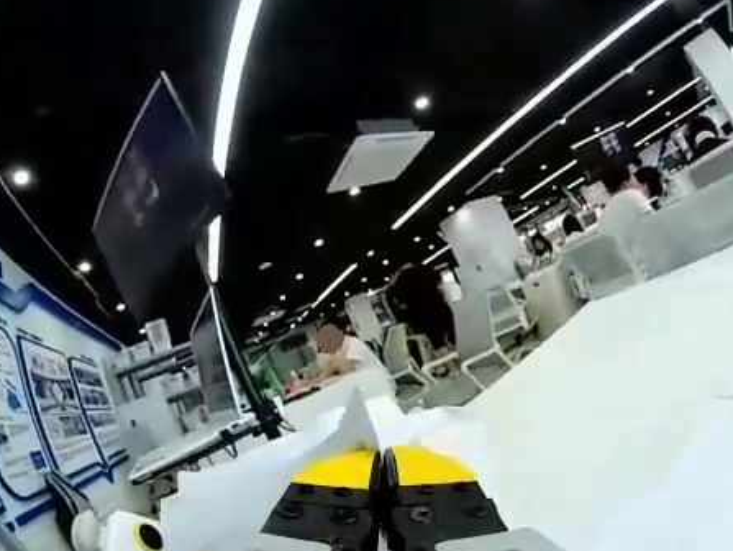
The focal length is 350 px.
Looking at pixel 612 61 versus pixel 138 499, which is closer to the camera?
pixel 138 499

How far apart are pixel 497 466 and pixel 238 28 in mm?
2030

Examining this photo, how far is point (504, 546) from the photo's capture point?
5.9 cm

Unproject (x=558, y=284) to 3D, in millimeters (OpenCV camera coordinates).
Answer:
(1852, 69, 2993)

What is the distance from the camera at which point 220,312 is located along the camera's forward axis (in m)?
0.663

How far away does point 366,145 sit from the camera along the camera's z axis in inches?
121.81

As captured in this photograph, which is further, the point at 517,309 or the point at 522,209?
the point at 522,209

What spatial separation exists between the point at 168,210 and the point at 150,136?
0.180 metres

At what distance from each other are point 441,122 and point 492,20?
151.3 centimetres

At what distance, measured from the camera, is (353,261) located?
17.209 ft

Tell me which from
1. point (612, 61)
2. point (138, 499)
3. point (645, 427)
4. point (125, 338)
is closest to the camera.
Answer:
point (645, 427)

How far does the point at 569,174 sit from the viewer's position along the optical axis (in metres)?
4.550

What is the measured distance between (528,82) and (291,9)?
294.7cm

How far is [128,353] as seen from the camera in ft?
13.389

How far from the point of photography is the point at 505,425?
0.417 m

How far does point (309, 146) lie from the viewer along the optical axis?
333.4 centimetres

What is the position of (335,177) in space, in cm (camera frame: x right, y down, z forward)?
(-32.6, -101.1, 348.6)

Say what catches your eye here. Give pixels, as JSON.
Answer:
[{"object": "white table", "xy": [678, 420]}, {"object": "pole", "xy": [233, 343]}]
